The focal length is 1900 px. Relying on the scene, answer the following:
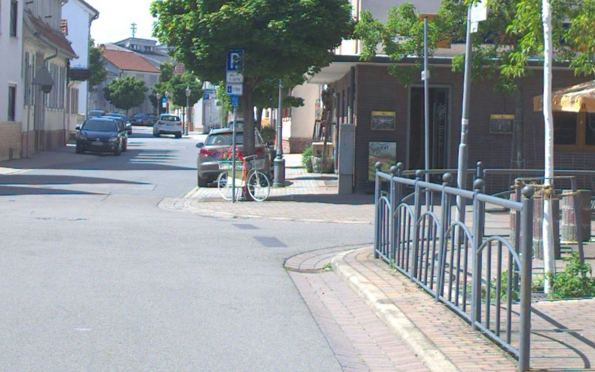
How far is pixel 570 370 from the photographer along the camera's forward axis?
435 inches

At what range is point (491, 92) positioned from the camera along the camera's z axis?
132 ft

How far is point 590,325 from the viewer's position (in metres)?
13.3

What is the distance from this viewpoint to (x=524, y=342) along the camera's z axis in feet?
40.2

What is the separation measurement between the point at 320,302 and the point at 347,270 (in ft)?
14.8

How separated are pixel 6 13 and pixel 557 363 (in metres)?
48.2

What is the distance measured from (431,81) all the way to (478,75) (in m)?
1.00

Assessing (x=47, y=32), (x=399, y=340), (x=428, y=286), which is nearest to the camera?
(x=399, y=340)

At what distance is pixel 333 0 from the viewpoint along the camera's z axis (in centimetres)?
3720

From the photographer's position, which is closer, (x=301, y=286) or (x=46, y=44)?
(x=301, y=286)

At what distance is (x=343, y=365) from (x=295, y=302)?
454cm

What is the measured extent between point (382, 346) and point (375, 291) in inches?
150

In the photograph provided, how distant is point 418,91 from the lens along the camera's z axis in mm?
40373

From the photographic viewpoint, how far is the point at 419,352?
1236 cm

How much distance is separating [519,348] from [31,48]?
53204 mm

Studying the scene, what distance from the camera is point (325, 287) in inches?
713

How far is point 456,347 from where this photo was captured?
12.2 metres

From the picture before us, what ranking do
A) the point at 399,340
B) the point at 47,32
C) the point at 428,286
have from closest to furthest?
the point at 399,340 → the point at 428,286 → the point at 47,32

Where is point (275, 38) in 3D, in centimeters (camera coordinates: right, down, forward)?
(-43, -287, 3718)

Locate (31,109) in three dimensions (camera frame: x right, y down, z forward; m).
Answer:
(-9.05, -2.58, 64.76)

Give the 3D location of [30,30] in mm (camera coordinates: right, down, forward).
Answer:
(-8807, -5099, 62578)

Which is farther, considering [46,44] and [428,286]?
[46,44]
